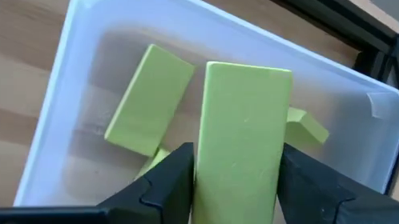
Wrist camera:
Centering the claw on the light green brick at [242, 147] means moving it 0.1cm right and 1.1cm up.
